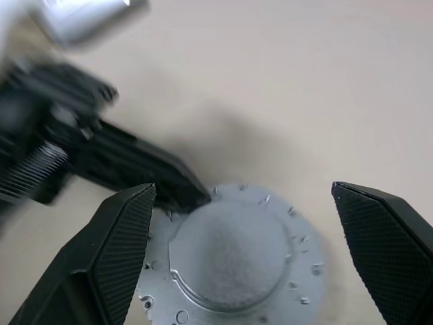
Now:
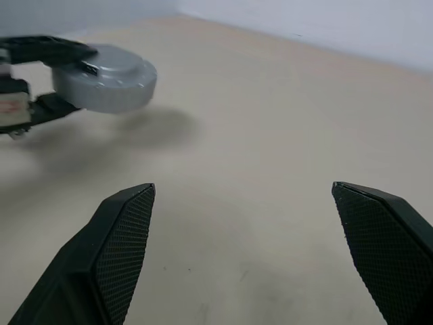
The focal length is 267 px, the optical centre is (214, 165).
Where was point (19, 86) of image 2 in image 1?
moved
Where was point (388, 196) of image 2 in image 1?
on the gripper
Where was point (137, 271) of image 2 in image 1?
on the gripper
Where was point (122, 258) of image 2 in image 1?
on the gripper
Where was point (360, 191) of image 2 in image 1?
on the gripper
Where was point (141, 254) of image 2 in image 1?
on the gripper
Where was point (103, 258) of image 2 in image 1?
on the gripper
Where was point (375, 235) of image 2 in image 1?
on the gripper
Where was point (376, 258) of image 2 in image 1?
on the gripper
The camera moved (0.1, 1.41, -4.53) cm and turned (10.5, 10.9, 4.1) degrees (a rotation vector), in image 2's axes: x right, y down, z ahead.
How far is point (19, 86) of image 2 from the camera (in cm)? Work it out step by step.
Match in image 1: it moved, so can't triangulate
Depth ≈ 18.8 cm
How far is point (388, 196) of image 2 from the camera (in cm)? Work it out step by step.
Match in image 1: it moves with the camera, so can't triangulate
Depth ≈ 7.7 cm
